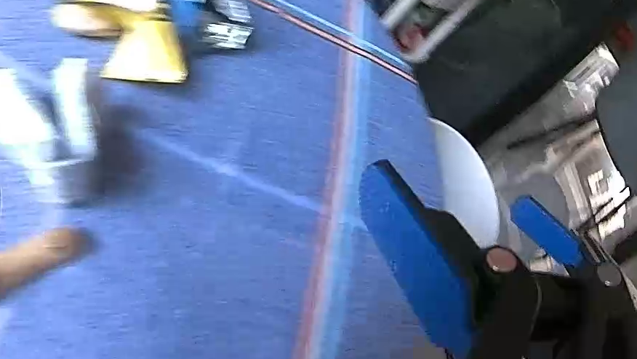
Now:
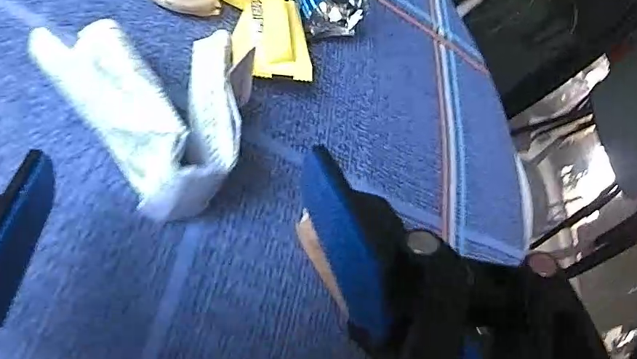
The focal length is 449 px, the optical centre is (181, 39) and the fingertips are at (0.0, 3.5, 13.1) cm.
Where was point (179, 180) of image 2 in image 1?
[57, 170]
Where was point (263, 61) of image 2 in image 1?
[142, 71]
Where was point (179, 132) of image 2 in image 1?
[49, 139]
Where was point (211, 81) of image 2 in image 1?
[71, 97]
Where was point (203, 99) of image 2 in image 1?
[67, 111]
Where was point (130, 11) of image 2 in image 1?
[44, 35]
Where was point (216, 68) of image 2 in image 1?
[74, 87]
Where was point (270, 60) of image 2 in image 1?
[148, 70]
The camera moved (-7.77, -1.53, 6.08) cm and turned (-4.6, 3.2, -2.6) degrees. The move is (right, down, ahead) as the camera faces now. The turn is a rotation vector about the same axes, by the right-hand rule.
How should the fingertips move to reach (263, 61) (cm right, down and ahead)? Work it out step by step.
In image 1: (142, 71)
Lens distortion: small
With the camera's turn undone = (142, 71) rotated by (4.6, -3.2, 2.6) degrees = (116, 33)
Parallax in x = 116 - 263 = -147 px
Pixels from centre = 116 - 181 = -65 px
Depth = (focal length * move right - pixels from centre * move ahead) / parallax = (449 * (-7.77) - (-65) * 6.08) / (-147) = (-3488.73 - (-395.2)) / (-147) = -3093.53 / (-147) = 21.0 cm
Right of the camera = (x - centre x) * depth / focal length = (263 - 181) * 21.0 / 449 = 3.8 cm
Down from the camera = (y - centre y) * depth / focal length = (61 - 39) * 21.0 / 449 = 1.0 cm
From the fingertips = (right, down, depth) - fingertips = (3.8, 1.0, 21.0) - (0.0, 3.5, 13.1) = (3.8, -2.5, 7.9) cm
Would closing now pinch that exact spot? no
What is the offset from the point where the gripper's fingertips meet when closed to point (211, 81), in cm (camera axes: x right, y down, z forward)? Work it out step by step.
In image 1: (71, 97)
Lens distortion: small
With the camera's turn undone = (71, 97) rotated by (4.6, -3.2, 2.6) degrees = (43, 56)
Parallax in x = 43 - 211 = -168 px
Pixels from centre = 43 - 181 = -138 px
Depth = (focal length * move right - pixels from centre * move ahead) / parallax = (449 * (-7.77) - (-138) * 6.08) / (-168) = (-3488.73 - (-839.04)) / (-168) = -2649.69 / (-168) = 15.8 cm
Right of the camera = (x - centre x) * depth / focal length = (211 - 181) * 15.8 / 449 = 1.1 cm
Down from the camera = (y - centre y) * depth / focal length = (81 - 39) * 15.8 / 449 = 1.5 cm
From the fingertips = (right, down, depth) - fingertips = (1.1, 1.5, 15.8) - (0.0, 3.5, 13.1) = (1.1, -2.0, 2.7) cm
Would closing now pinch that exact spot? no
